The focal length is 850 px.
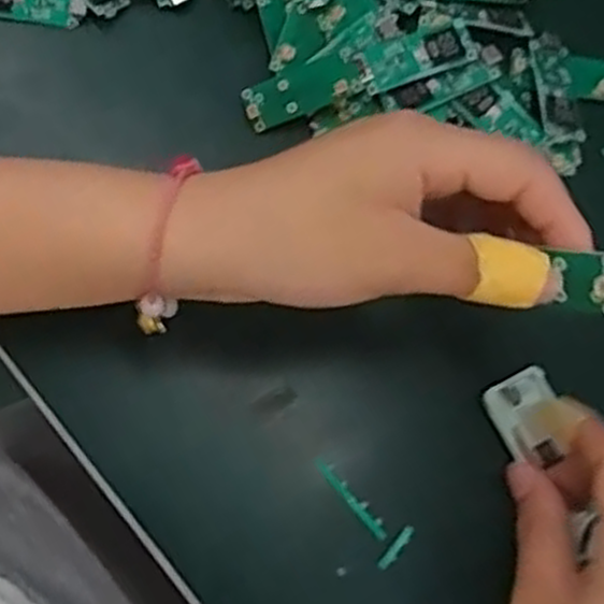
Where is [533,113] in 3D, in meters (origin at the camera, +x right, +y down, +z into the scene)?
(0.097, -0.081, 0.373)

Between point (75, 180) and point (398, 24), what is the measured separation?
6.57 inches

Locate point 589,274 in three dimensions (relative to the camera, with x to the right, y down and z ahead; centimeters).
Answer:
(8.4, -0.8, 26.3)

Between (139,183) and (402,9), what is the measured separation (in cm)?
16.1

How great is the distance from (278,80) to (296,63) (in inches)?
0.41

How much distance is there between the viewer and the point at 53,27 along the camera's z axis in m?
0.364

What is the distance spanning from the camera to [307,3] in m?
0.360

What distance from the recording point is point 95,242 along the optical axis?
26.4cm

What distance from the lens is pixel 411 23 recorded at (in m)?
0.365

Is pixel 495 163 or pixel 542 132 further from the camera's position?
pixel 542 132

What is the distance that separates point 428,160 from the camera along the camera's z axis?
26.1 cm

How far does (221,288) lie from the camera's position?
269 millimetres

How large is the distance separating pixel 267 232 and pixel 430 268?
50 millimetres

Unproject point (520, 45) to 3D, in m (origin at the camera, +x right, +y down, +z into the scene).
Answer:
(0.095, -0.112, 0.382)

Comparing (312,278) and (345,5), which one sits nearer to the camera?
(312,278)

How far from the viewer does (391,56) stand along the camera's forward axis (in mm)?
359

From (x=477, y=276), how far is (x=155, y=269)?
9.9cm

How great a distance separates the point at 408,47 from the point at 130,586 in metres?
0.311

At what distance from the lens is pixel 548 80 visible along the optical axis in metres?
0.377

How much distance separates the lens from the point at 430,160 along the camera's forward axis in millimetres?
261

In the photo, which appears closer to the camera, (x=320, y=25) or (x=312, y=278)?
(x=312, y=278)
